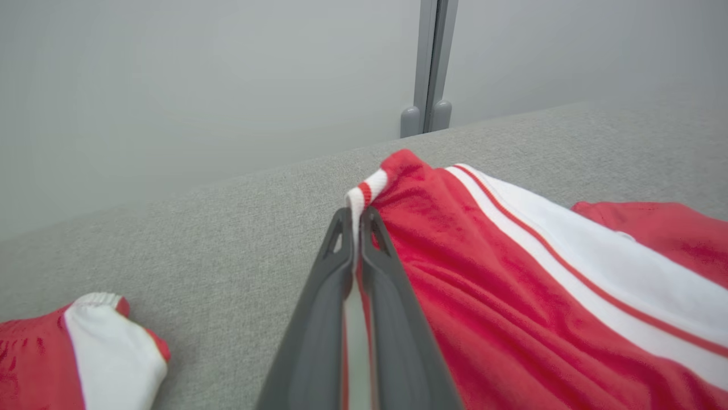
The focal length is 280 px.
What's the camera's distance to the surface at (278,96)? Close to 47.4 cm.
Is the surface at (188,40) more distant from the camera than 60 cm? No.
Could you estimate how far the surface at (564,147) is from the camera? 25.5 cm or so.
